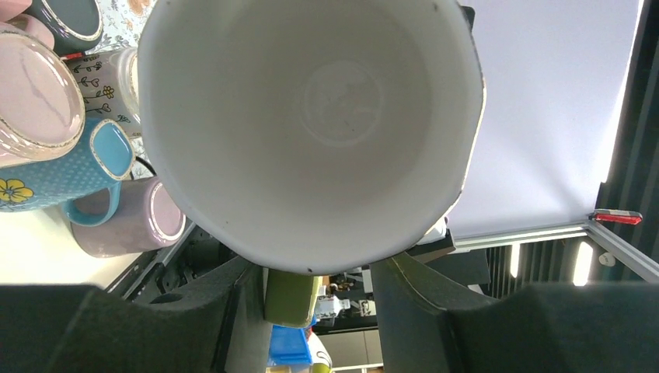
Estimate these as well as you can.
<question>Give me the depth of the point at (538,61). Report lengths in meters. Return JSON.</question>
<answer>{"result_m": 0.763}</answer>
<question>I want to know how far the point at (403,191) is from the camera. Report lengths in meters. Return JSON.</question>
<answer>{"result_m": 0.095}</answer>
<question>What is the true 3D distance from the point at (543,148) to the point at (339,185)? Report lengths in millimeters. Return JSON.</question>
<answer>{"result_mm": 916}</answer>
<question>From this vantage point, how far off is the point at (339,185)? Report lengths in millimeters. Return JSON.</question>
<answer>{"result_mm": 107}</answer>
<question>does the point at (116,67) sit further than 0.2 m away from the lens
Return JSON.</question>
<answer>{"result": true}</answer>
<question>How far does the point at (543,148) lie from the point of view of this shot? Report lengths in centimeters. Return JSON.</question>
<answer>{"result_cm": 84.2}</answer>
